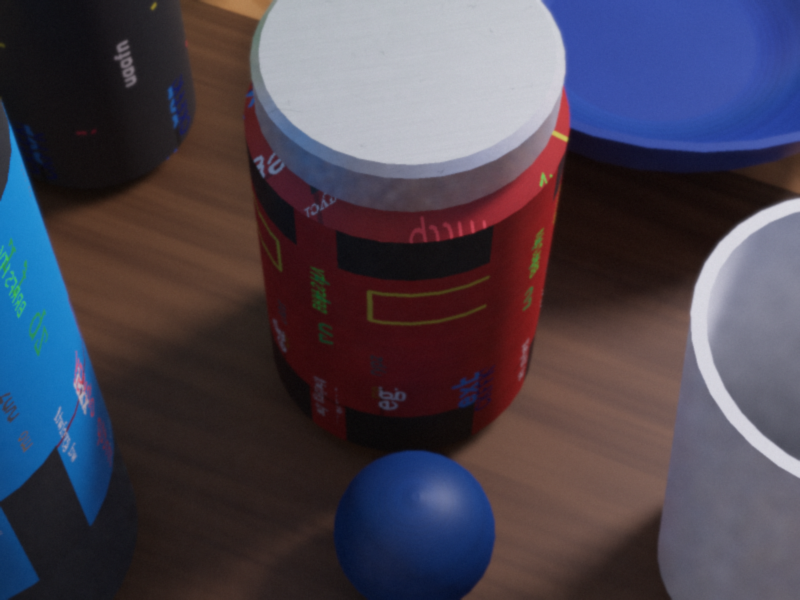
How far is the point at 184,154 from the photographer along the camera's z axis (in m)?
0.438

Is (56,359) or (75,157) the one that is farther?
(75,157)

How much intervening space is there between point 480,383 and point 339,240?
73mm

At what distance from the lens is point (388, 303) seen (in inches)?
12.43

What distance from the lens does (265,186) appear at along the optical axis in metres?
0.307

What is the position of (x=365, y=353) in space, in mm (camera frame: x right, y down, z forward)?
(-8, 13, 336)

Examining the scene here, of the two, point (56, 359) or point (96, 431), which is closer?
point (56, 359)

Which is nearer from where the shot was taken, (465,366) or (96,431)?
(96,431)

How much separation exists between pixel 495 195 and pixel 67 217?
175 mm

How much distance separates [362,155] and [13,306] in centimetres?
7.5

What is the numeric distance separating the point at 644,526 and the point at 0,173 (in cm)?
20.3

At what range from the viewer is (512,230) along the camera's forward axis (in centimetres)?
30.6

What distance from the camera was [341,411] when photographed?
364 millimetres

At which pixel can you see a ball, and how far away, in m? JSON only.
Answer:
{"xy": [414, 529], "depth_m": 0.328}

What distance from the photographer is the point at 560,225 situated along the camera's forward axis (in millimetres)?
424

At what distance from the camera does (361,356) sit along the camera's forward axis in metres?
0.337

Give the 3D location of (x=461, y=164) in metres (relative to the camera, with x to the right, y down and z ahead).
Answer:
(0.012, -0.027, 0.283)

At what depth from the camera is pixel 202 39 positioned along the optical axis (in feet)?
1.527
